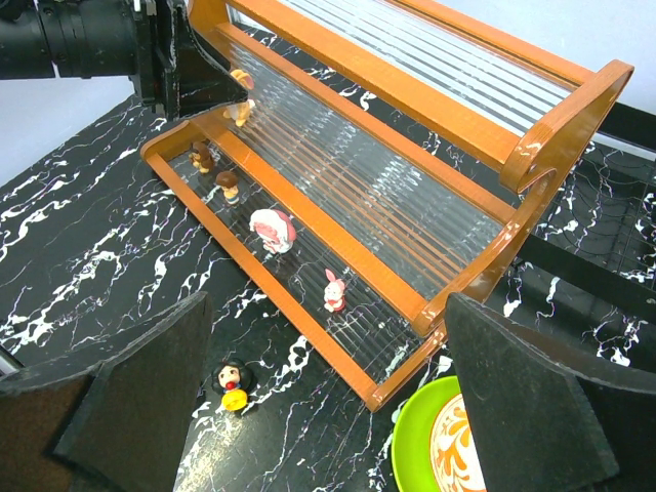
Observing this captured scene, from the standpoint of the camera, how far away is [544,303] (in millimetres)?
472

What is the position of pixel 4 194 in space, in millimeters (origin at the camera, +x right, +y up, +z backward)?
(-491, 84, -594)

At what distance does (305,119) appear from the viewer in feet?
1.433

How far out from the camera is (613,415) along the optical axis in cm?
6.0

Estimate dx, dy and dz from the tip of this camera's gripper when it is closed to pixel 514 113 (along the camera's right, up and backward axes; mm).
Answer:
(103, 96, -72)

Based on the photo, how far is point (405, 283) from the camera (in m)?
0.316

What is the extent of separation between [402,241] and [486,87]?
0.480 ft

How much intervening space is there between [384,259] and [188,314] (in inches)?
9.19

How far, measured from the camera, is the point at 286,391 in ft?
1.396

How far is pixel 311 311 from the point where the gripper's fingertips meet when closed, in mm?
330

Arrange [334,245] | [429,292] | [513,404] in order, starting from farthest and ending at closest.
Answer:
1. [334,245]
2. [429,292]
3. [513,404]

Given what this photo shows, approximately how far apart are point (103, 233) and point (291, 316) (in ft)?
1.001

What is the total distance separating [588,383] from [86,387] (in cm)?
8.8

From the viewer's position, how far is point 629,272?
19.36 inches

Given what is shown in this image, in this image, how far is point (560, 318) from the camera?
1.511 ft

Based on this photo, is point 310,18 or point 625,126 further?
point 625,126

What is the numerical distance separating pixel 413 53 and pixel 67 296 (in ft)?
1.601

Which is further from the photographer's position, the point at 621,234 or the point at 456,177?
the point at 621,234

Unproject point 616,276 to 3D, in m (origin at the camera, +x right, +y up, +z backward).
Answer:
(0.299, -0.027, -0.417)

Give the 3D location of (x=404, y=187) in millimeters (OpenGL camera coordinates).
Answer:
(68, 60, -380)

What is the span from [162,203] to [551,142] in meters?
0.518

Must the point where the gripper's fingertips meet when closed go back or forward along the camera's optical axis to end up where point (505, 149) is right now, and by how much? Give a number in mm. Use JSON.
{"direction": "forward", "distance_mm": 54}

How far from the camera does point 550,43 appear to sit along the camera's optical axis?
0.579m

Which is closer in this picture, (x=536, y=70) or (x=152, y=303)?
(x=536, y=70)

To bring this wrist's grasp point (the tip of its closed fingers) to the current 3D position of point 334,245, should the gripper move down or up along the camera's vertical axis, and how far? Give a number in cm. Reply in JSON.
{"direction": "up", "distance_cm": 2.4}

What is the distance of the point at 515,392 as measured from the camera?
0.093m

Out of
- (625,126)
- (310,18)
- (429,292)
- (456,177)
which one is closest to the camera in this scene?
(310,18)
